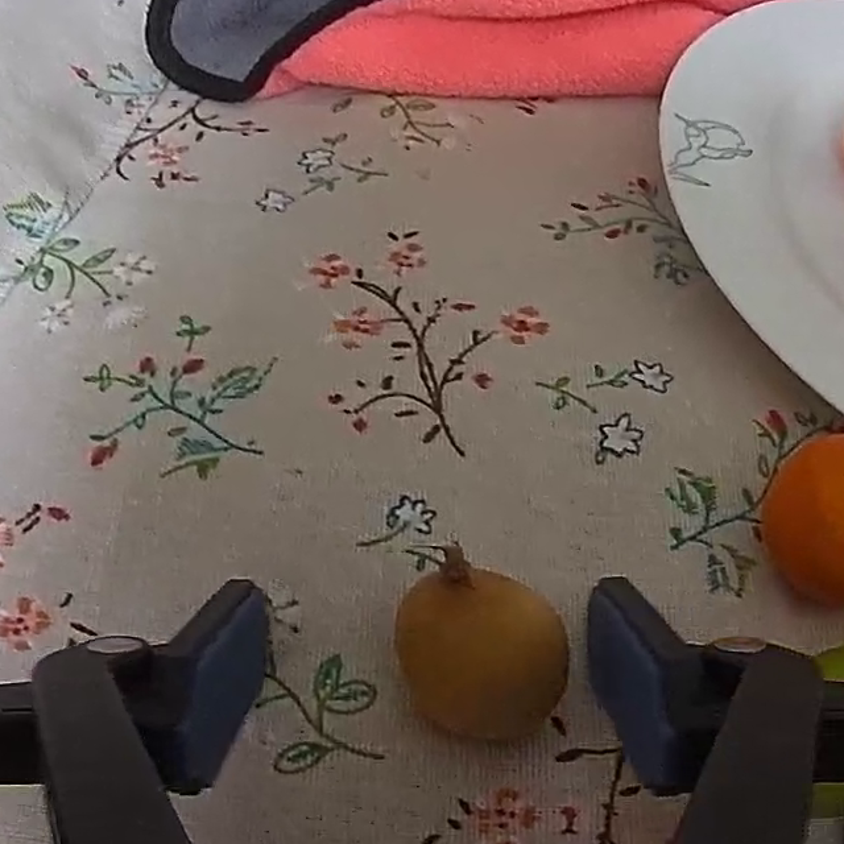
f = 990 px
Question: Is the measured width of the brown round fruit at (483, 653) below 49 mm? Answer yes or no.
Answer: yes

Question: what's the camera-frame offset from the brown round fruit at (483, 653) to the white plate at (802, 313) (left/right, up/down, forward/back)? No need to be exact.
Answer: 74 mm right, 56 mm up and 60 mm forward

